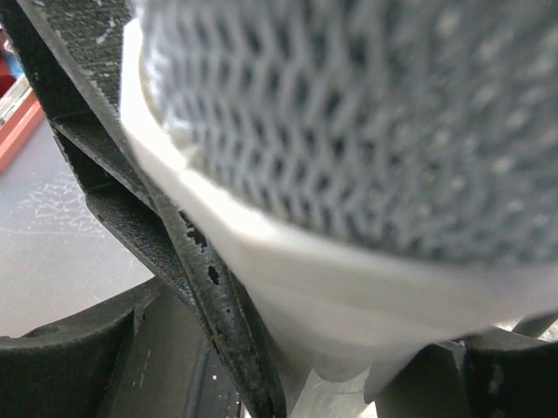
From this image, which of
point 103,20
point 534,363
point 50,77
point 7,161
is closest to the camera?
point 534,363

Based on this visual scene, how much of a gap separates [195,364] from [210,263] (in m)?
0.076

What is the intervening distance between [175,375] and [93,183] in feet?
0.182

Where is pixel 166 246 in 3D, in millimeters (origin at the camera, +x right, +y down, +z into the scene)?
(-26, 9, 91)

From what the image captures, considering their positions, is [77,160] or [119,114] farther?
[77,160]

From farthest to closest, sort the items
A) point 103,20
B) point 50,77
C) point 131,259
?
1. point 131,259
2. point 50,77
3. point 103,20

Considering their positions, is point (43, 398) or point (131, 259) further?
point (131, 259)

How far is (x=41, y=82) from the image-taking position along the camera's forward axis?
0.285 ft

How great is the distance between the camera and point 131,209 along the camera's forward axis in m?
0.101

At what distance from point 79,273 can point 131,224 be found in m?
0.464

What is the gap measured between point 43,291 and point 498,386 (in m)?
0.559

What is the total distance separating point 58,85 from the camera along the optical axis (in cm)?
8.8

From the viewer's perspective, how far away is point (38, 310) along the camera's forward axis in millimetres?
479

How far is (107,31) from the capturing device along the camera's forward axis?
0.195ft

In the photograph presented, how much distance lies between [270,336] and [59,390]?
31 millimetres

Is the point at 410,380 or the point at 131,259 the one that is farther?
the point at 131,259

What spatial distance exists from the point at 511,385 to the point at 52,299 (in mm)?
544

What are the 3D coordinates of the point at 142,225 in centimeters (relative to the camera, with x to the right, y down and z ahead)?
(-3.4, 0.4, 9.7)

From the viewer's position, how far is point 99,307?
0.290 ft

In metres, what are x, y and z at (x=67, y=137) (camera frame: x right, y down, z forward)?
(-0.050, -0.017, 0.092)

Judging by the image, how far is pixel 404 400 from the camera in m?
0.072

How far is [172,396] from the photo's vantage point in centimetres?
9.9

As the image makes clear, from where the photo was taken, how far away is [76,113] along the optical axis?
3.69 inches
